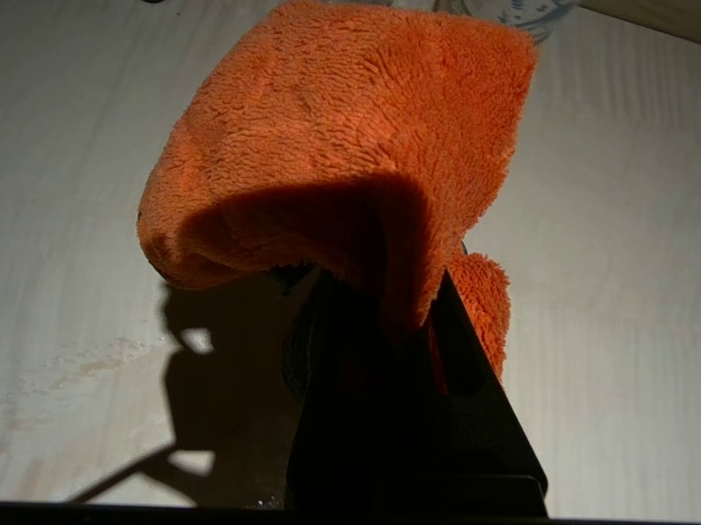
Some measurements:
the depth at the spot at [554, 276]?
Answer:
~0.291 meters
More than 0.1 meters between the camera and the spot at [563, 108]?
Answer:
Yes
Locate the tabletop with one point.
Answer:
[9, 219]
